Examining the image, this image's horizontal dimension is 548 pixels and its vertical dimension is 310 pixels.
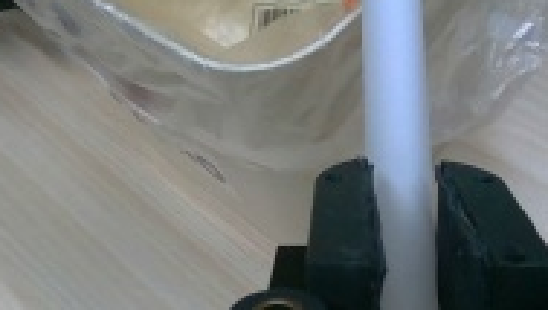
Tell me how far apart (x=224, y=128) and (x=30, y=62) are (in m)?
0.233

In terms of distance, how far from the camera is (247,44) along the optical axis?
13.10 inches

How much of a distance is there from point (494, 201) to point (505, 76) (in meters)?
0.143

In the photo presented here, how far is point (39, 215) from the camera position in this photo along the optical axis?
1.025 ft

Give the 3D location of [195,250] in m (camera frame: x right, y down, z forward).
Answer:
(-0.034, 0.043, 0.288)

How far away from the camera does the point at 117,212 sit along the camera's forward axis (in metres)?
0.305

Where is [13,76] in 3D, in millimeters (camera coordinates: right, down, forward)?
(-140, -42, 362)

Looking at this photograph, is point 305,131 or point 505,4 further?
point 505,4

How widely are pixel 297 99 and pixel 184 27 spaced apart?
0.594ft

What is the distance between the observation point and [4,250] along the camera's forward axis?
12.04 inches

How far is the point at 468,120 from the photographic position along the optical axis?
0.697ft

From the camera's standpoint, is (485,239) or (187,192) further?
(187,192)

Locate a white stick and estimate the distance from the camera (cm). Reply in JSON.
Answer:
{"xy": [395, 42], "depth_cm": 11.3}

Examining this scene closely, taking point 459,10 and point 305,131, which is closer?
point 305,131

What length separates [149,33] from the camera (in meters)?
0.159

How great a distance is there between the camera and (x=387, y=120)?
0.348ft

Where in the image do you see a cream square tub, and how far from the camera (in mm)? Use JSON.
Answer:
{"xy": [230, 68], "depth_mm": 148}

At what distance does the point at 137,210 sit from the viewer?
30.4 cm
